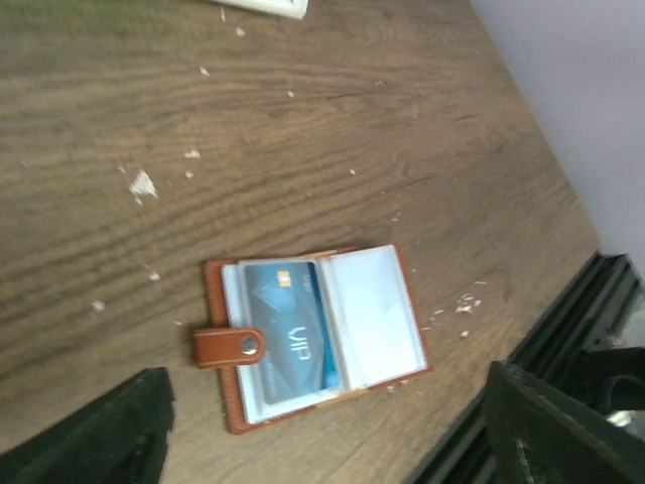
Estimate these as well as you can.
1. Does the bright blue credit card at 285,303 lie closer than 320 millimetres to the tips of the claw?
[A] Yes
[B] No
A
2. How far is the card holder at 379,345 beyond where the jaws currently end, along the gripper axis?
[A] 32 millimetres
[B] 70 millimetres
[C] 15 millimetres
[D] 153 millimetres
D
3. Could you work out how far sideways the hand needs to shift to line up with the card holder at 379,345?
[A] right by 37 millimetres
[B] left by 37 millimetres
A
